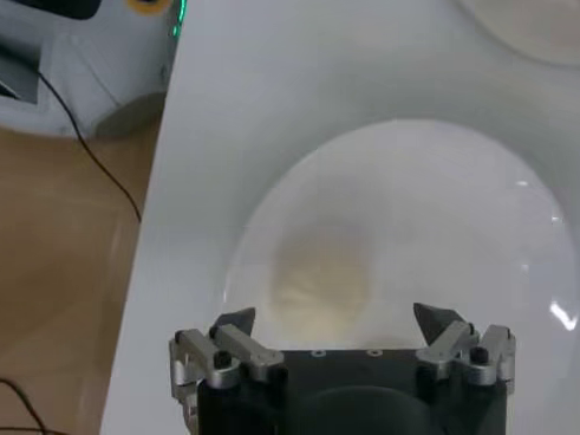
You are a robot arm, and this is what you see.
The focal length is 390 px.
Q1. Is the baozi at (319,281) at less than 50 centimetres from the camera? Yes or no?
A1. Yes.

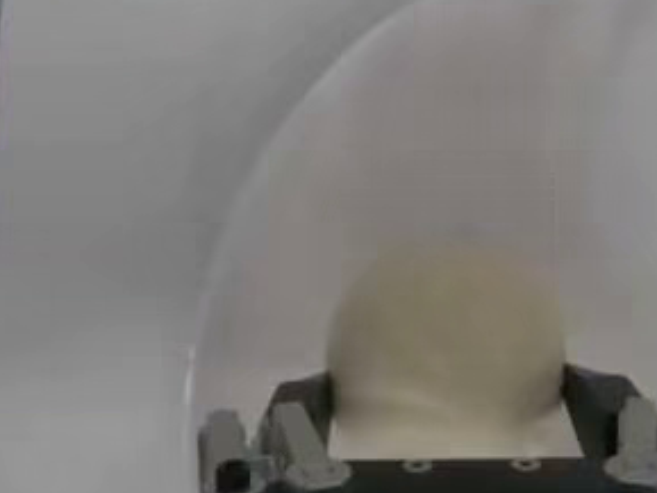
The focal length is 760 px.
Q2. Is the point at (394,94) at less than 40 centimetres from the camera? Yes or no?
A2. Yes.

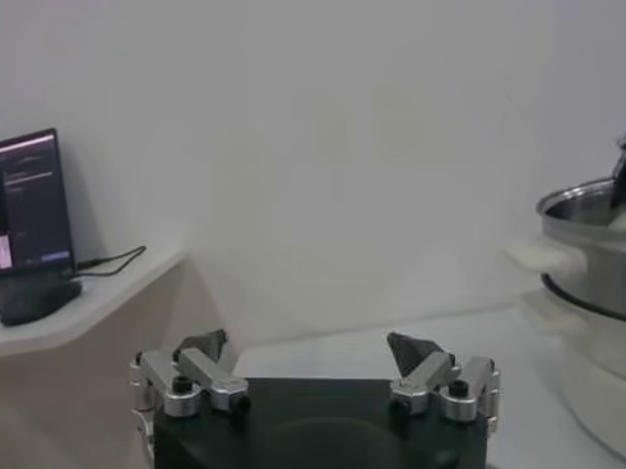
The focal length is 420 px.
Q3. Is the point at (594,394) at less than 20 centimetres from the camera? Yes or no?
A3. No.

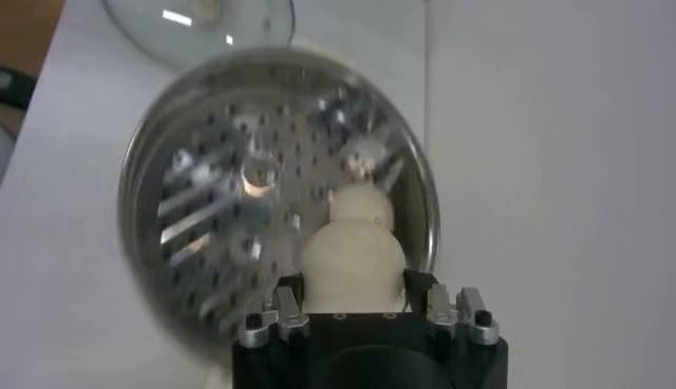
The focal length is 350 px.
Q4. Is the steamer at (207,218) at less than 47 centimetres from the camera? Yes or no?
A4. Yes.

